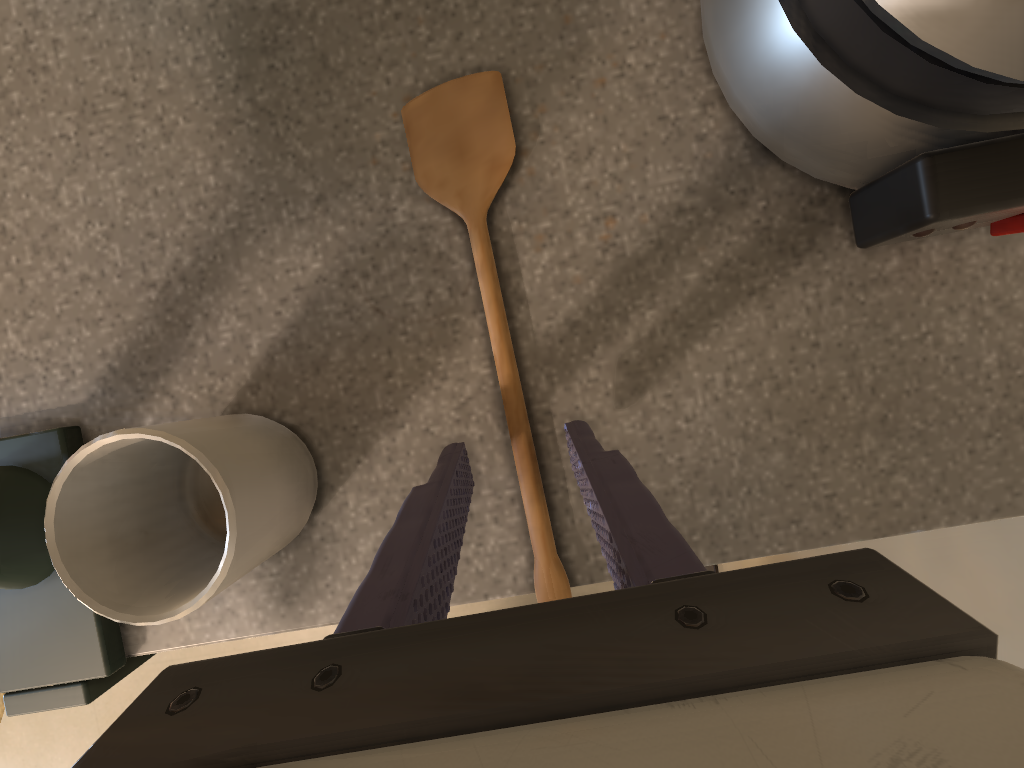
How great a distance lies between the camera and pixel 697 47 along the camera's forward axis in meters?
0.218

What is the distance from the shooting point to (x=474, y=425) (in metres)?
0.227

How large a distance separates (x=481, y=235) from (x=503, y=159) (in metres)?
0.041

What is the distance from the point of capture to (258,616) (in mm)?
234

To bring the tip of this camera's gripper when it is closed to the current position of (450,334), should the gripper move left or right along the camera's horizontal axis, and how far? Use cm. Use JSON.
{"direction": "left", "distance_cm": 3.8}

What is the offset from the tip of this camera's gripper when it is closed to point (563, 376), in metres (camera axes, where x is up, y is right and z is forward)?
(0.040, 0.025, 0.019)

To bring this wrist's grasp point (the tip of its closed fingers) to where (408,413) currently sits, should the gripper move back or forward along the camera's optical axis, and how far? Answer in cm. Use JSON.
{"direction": "forward", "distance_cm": 2.3}

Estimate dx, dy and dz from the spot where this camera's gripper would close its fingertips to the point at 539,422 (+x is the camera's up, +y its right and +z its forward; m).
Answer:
(0.014, 0.012, 0.020)

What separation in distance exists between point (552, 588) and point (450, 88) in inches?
10.69

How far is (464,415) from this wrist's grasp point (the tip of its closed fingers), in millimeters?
41

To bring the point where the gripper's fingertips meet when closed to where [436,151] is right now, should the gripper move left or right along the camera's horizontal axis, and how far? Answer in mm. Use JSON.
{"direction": "left", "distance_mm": 44}

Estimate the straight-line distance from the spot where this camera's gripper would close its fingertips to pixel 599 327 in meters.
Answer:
0.082

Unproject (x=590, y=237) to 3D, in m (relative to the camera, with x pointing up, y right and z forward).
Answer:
(0.080, 0.043, 0.222)

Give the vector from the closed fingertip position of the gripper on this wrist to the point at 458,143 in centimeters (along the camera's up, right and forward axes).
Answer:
(16.4, -3.2, 1.1)

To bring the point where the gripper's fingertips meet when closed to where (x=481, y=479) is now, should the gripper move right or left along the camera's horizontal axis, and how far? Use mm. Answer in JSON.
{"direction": "left", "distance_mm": 20}

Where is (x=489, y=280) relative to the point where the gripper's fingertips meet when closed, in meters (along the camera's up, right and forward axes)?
(0.090, -0.015, 0.008)

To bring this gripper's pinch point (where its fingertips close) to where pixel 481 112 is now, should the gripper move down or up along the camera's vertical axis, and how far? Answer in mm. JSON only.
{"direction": "up", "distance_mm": 178}

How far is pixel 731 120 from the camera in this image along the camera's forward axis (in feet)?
0.716

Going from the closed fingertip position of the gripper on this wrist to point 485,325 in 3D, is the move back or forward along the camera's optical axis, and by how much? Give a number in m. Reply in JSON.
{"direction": "forward", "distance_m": 0.020}
